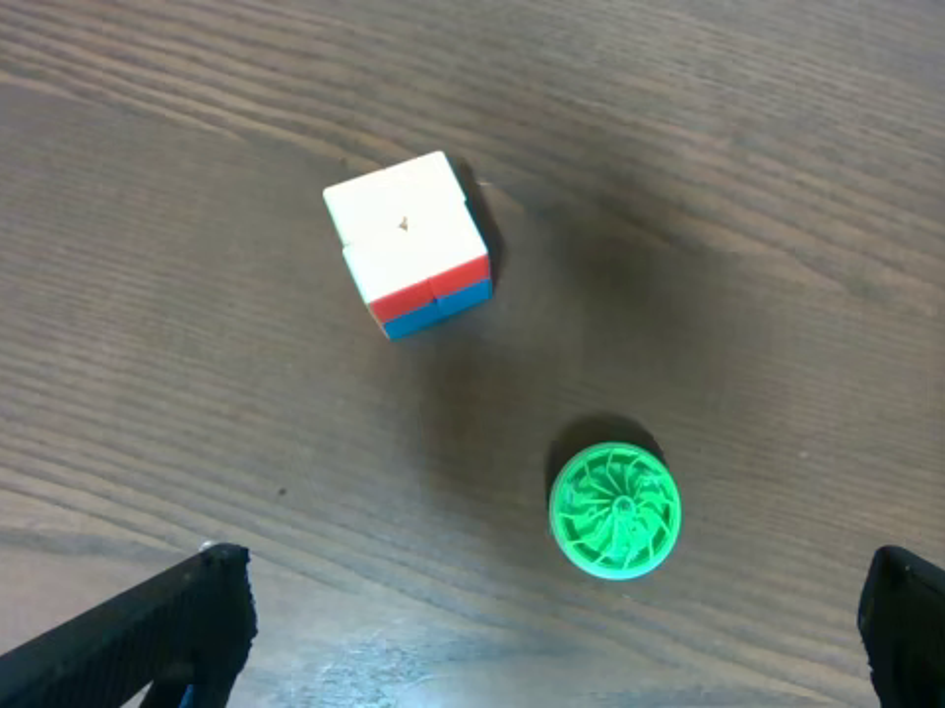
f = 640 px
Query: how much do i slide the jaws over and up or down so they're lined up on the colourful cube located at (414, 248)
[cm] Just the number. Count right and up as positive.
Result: -4.9, 0.3
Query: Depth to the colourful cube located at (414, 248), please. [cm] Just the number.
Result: 23.7
